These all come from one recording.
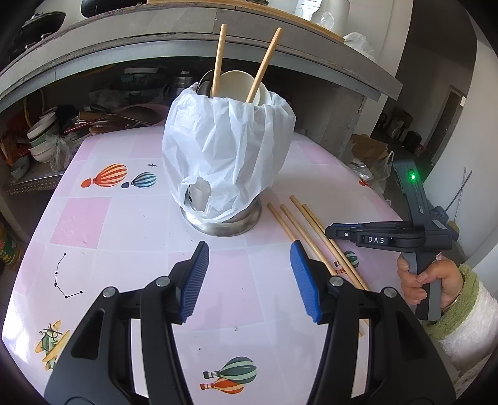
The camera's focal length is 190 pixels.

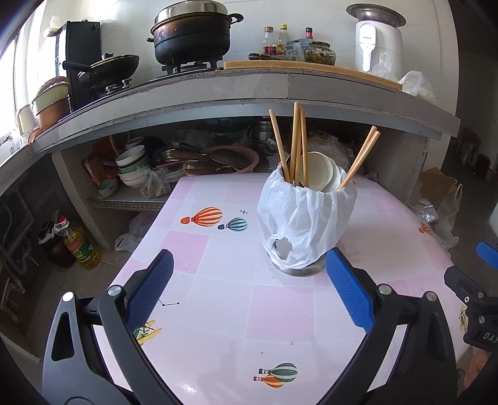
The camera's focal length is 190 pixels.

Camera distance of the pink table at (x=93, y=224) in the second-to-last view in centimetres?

Somewhere near 20.2 cm.

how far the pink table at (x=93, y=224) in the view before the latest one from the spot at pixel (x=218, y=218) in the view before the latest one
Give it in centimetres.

I get 19.2 cm.

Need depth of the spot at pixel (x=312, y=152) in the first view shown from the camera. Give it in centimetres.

The depth is 46.9 cm.

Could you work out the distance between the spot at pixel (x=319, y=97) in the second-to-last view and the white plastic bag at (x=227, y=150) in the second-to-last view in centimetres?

Roughly 54.3 cm in a straight line.

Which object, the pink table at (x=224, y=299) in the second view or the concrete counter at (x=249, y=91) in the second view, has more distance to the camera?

That's the concrete counter.

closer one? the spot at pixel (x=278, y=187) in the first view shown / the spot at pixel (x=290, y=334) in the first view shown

Should be the spot at pixel (x=290, y=334) in the first view shown.

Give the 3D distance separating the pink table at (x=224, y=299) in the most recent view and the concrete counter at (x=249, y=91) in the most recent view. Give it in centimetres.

About 39.1 cm.

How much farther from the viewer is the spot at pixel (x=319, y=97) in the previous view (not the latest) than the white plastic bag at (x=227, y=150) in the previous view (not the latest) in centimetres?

About 39.0 cm further away.

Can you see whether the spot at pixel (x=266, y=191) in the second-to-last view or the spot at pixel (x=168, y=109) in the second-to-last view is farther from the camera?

The spot at pixel (x=168, y=109) in the second-to-last view is the farther one.

